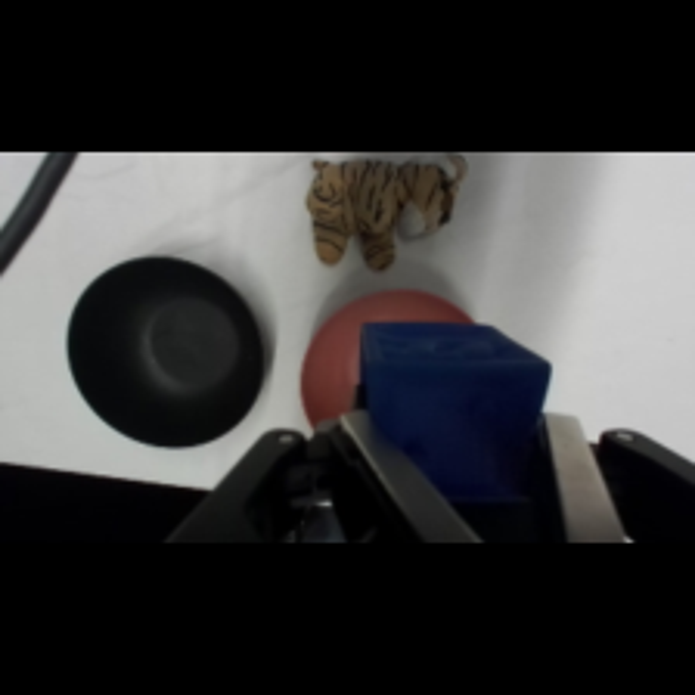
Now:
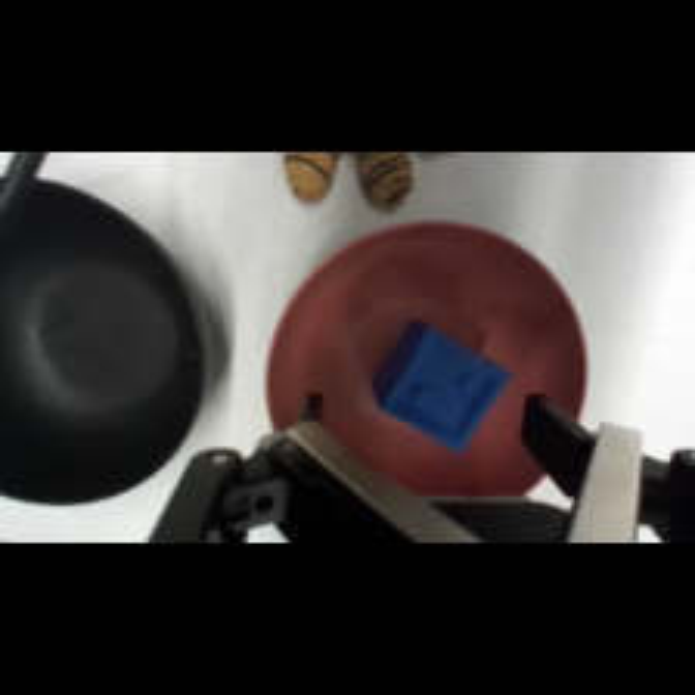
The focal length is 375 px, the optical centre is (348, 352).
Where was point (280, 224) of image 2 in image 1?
[310, 276]
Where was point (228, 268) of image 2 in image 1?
[274, 302]
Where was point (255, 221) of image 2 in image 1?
[294, 273]
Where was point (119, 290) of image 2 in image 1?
[203, 313]
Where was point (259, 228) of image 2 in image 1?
[296, 277]
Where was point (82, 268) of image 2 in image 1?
[180, 299]
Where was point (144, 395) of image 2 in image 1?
[215, 382]
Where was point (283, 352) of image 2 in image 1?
[311, 360]
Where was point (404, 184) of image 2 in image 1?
[390, 259]
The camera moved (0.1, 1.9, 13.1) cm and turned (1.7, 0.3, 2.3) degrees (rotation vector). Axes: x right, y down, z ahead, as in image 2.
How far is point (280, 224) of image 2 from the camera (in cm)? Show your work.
Match in image 1: (310, 276)
Lens distortion: small
With the camera's turn undone = (310, 276) rotated by (-1.7, -0.3, -2.3) degrees = (305, 289)
Disparity in y = 289 - 224 = 65 px
Pixels from centre = 289 - 352 = -63 px
Depth = (focal length × move down - pixels from centre × move ahead) / disparity = (375 × 1.9 - (-63) × 13.1) / 65 = (712.5 - (-825.3)) / 65 = 1537.8 / 65 = 23.7 cm
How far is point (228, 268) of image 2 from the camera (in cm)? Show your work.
Match in image 1: (274, 302)
Lens distortion: small
With the camera's turn undone = (274, 302) rotated by (-1.7, -0.3, -2.3) degrees = (270, 316)
Disparity in y = 316 - 268 = 48 px
Pixels from centre = 316 - 352 = -36 px
Depth = (focal length × move down - pixels from centre × move ahead) / disparity = (375 × 1.9 - (-36) × 13.1) / 48 = (712.5 - (-471.6)) / 48 = 1184.1 / 48 = 24.7 cm
